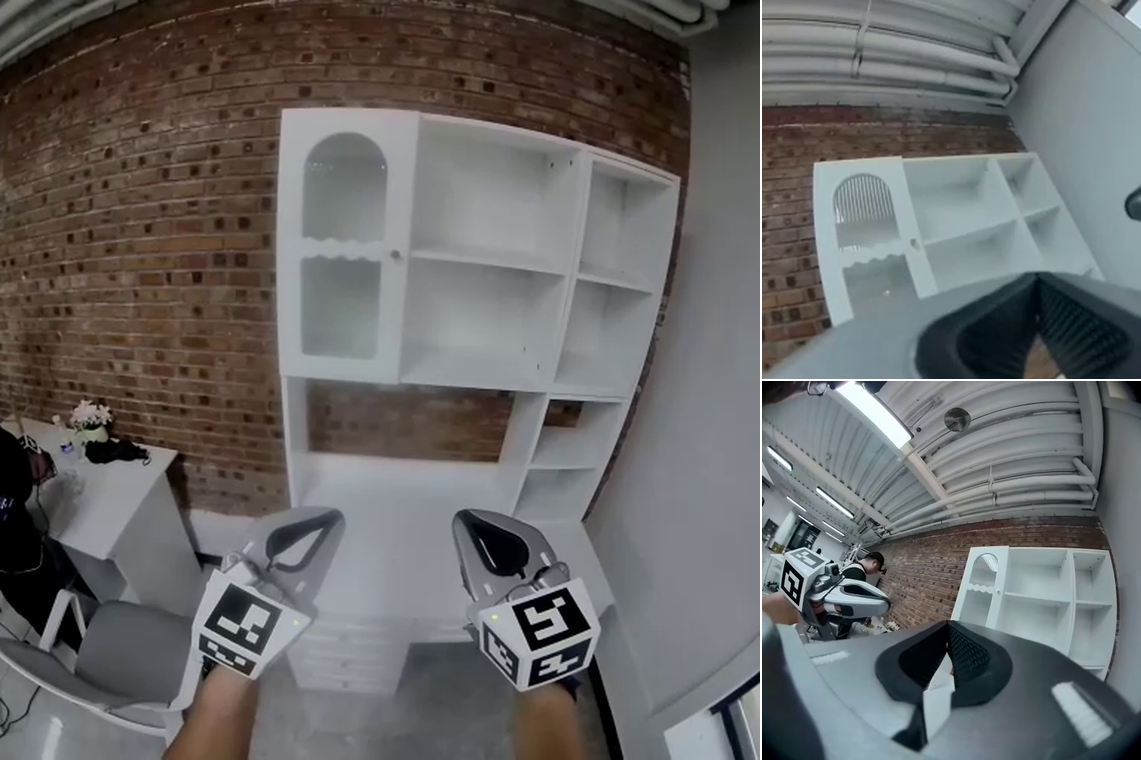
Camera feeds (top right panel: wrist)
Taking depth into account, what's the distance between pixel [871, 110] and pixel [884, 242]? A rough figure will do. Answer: 37 inches
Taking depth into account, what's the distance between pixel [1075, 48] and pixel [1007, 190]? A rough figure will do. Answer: 41 inches
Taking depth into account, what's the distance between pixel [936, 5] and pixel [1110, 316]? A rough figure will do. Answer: 64 inches
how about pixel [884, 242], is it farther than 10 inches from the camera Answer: yes
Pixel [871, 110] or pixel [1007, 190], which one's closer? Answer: pixel [1007, 190]
